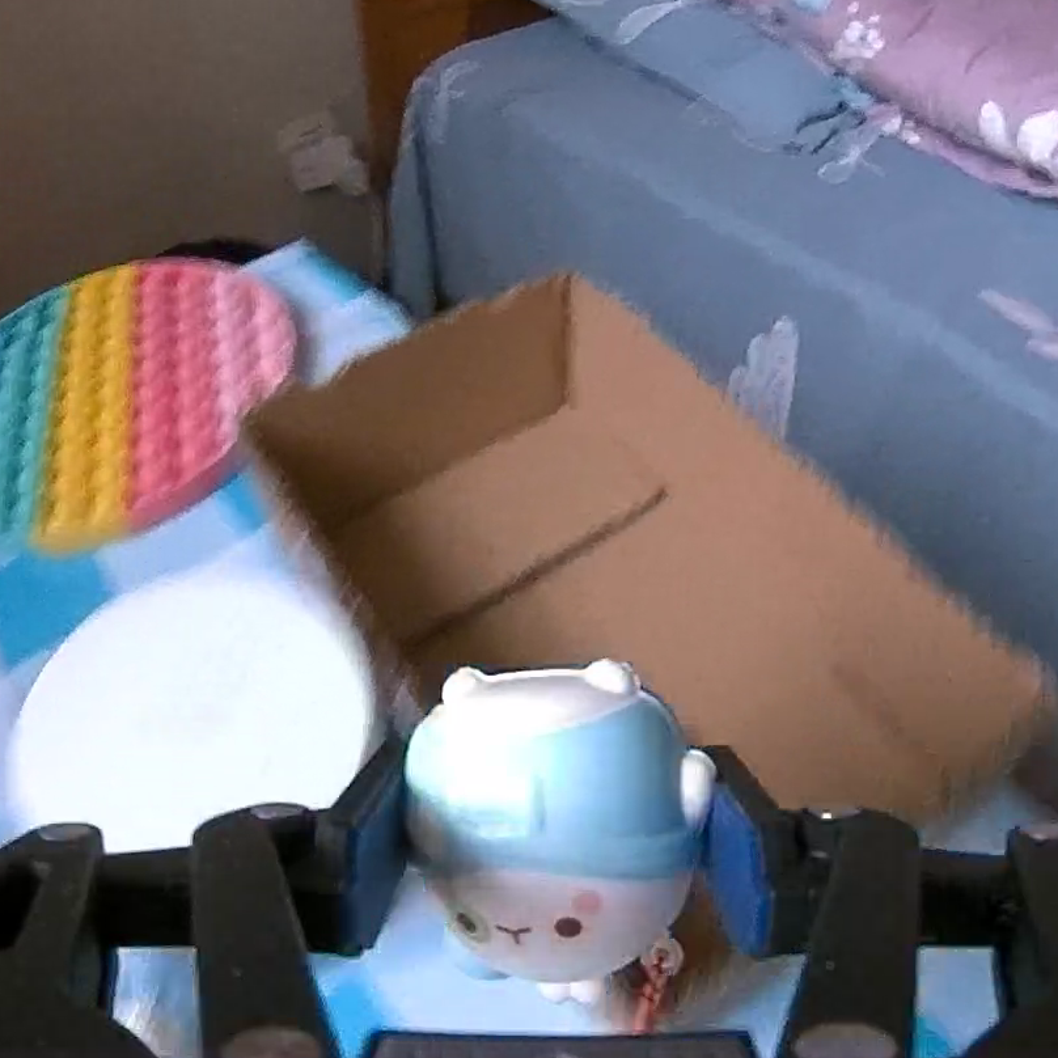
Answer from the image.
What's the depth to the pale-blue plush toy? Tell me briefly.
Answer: 11.6 centimetres from the camera.
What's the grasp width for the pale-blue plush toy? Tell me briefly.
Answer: Something like 3.9 centimetres.
